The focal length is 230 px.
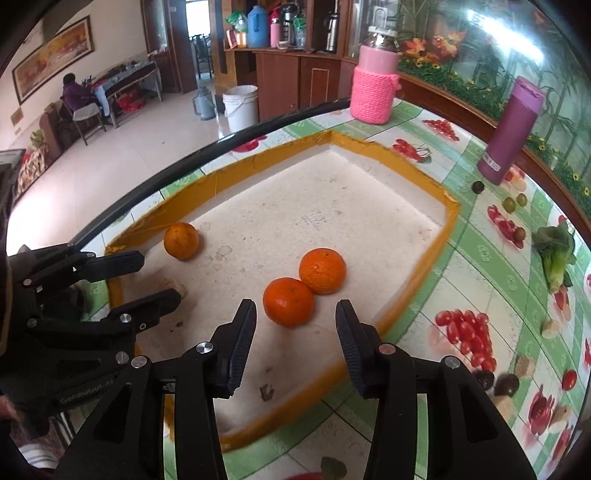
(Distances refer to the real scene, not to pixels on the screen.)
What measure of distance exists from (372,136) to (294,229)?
238 mm

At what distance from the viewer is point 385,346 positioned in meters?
0.076

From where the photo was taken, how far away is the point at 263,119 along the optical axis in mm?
1576

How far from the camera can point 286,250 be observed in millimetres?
197

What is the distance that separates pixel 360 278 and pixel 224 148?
0.809 feet

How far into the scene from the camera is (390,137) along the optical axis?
0.327m

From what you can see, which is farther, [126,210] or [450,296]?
[126,210]

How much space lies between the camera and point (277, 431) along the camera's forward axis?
116mm

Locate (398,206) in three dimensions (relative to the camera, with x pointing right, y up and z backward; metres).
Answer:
(0.116, 0.044, -0.230)

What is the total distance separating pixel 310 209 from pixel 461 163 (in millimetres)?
316

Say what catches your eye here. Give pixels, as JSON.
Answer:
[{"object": "person", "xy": [74, 97]}]

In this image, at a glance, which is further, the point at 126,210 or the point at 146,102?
the point at 146,102

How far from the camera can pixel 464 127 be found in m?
0.745

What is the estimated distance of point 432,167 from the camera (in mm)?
286

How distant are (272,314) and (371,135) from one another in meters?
0.322

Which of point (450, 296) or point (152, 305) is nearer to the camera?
point (152, 305)

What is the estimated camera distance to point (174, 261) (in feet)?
0.612

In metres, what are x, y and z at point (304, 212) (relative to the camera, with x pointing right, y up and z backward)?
(0.010, 0.033, -0.221)
